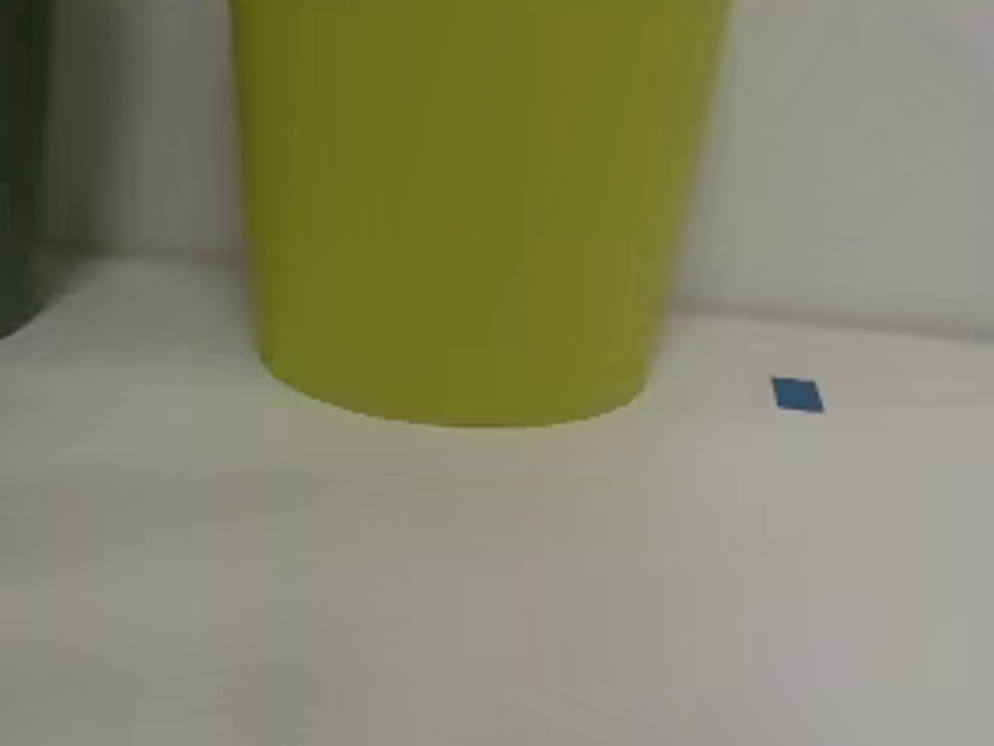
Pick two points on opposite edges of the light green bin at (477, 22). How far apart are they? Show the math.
True size ≈ 16.5 cm
Edge pixels: (237, 31), (709, 94)
Apparent size = √((709 − 237)² + (94 − 31)²) = 476 px
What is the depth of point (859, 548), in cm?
43.5
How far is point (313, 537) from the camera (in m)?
0.405
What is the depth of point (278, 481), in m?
0.436
